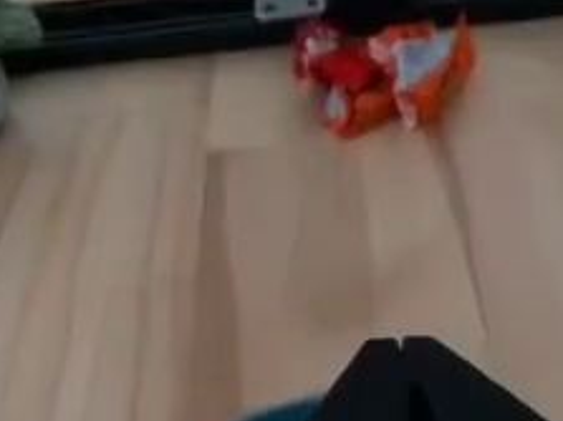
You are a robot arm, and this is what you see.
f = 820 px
Please identify which of point (8, 397) and point (59, 195) is nearest the camera.
(A) point (8, 397)
(B) point (59, 195)
Answer: A
Please identify which of point (284, 263) and point (392, 144) is nearest the camera.
(A) point (392, 144)
(B) point (284, 263)
Answer: B
What's the as-the-crow-flies distance from point (387, 205) to point (114, 243)?
(A) 23.9 cm
(B) 15.1 cm
(C) 60.0 cm
(D) 37.8 cm
Answer: B
In three-dimensional space, how far apart are point (8, 397) and point (59, 195)?
(A) 20.6 cm
(B) 14.6 cm
(C) 10.4 cm
Answer: B
What's the camera depth reading for point (387, 205)?
(A) 12.9 cm
(B) 83.5 cm
(C) 24.1 cm
(D) 44.8 cm
Answer: D
